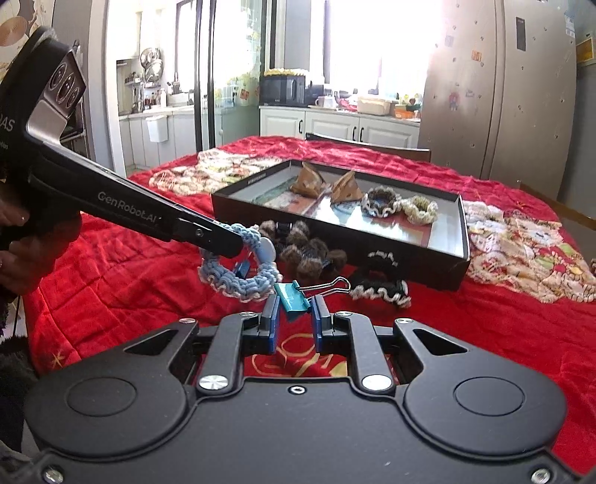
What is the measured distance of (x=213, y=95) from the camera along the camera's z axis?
1853mm

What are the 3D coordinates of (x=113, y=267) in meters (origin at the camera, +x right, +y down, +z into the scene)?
(-0.210, 0.038, 0.266)

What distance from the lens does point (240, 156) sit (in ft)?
2.22

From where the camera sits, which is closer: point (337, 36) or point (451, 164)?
point (451, 164)

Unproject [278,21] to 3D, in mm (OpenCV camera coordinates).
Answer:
(-171, -2000, 2047)

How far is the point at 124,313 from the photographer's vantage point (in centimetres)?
21.0

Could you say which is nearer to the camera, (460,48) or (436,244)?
(436,244)

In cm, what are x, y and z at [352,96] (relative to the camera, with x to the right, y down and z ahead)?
(46.9, -114.7, 208.1)

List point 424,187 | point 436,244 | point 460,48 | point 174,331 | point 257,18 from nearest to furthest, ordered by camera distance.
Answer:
point 174,331 < point 436,244 < point 424,187 < point 460,48 < point 257,18

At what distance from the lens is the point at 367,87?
2.10 meters

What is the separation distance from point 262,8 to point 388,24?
1.15m

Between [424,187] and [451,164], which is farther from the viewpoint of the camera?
[451,164]

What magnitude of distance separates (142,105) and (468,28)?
3.86m

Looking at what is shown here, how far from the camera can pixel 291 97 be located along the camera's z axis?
2037 millimetres

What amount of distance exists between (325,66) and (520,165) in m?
1.87

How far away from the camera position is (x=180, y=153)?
266.1cm

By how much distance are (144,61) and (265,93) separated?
2.39m

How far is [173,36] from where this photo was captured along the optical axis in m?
2.89

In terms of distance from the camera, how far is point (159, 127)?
8.574 ft

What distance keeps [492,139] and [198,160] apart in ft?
4.60

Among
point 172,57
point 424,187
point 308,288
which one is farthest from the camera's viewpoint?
point 172,57

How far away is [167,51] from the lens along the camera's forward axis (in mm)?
3025

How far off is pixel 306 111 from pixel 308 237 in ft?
6.47
